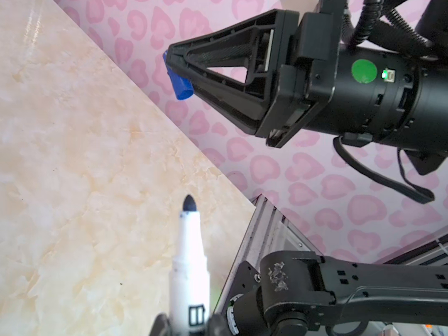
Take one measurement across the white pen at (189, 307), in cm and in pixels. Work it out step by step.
Physical size ~ 1.2 cm
Edge pixels: (170, 307), (209, 308)
Size in the image = sqrt((209 - 170)**2 + (308 - 307)**2) = 39 px
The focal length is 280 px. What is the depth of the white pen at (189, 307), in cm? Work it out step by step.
Depth = focal length * physical size / size in the image = 280 * 1.2 / 39 = 8.6 cm
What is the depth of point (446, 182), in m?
0.52
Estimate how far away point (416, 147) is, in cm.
18.6
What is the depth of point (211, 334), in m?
0.08
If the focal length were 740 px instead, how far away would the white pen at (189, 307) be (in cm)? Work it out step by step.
Depth = focal length * physical size / size in the image = 740 * 1.2 / 39 = 22.8 cm
